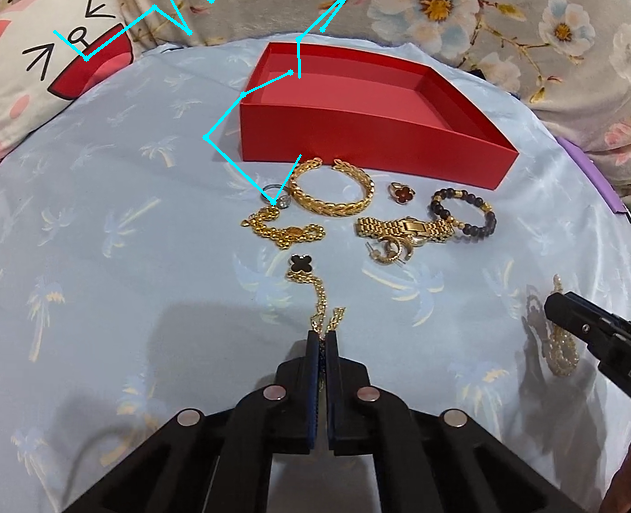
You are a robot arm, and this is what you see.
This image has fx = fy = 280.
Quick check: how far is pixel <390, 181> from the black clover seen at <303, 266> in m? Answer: 0.110
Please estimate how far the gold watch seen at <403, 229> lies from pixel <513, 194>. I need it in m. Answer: 0.174
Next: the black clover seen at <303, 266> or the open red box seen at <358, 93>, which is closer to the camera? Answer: black clover
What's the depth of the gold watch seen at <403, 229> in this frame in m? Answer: 0.171
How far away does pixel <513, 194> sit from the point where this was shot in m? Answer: 0.237
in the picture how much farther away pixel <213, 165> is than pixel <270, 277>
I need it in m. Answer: 0.051
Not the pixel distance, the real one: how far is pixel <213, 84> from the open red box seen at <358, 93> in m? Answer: 0.187
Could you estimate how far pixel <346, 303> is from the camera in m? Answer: 0.142
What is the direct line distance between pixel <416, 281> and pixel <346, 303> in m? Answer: 0.046
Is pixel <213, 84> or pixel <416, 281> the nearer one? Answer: pixel <416, 281>
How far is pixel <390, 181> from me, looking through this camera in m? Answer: 0.210
